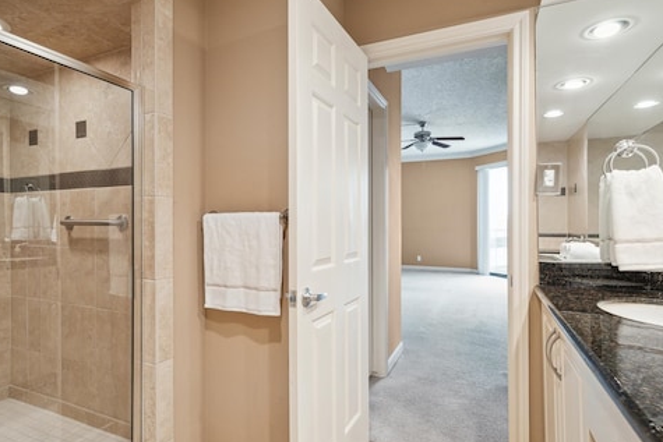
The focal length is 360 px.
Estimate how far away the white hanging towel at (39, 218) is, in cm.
192.4
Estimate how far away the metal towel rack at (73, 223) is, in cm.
186.6
